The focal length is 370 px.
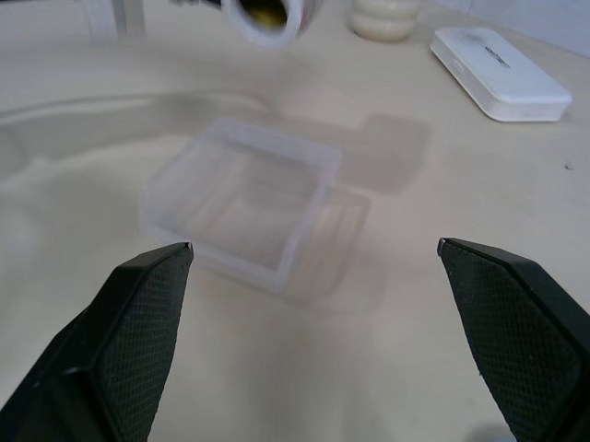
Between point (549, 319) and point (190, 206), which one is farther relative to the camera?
point (190, 206)

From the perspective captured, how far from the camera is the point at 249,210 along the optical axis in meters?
0.277

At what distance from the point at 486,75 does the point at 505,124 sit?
70mm

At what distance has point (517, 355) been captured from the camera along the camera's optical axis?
6.9cm

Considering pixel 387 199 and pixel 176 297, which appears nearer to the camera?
pixel 176 297

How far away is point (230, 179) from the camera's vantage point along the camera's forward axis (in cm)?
29.9

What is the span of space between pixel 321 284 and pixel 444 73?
39.2 centimetres

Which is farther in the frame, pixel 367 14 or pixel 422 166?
pixel 367 14

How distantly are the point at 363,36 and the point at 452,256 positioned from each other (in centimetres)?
54.6

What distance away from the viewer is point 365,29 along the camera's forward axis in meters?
0.548

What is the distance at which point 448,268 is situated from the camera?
0.321 ft

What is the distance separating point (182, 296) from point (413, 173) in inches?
10.87

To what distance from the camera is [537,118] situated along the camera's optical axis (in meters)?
0.405

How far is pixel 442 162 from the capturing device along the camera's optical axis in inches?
13.42

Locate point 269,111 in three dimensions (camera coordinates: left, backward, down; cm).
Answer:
(1.8, -37.3, -10.7)

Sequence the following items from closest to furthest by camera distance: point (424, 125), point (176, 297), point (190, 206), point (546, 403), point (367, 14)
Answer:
point (546, 403) → point (176, 297) → point (190, 206) → point (424, 125) → point (367, 14)

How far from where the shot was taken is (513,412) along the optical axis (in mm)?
70

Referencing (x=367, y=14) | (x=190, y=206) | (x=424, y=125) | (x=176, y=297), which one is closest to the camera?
(x=176, y=297)

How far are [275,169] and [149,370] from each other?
0.818 feet

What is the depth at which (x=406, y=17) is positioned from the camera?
1.741ft

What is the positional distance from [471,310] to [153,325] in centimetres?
7.2

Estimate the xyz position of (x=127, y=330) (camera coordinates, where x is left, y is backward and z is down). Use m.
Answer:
(0.028, -0.063, 0.020)

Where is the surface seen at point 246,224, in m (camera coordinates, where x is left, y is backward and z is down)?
(0.030, -0.266, 0.006)
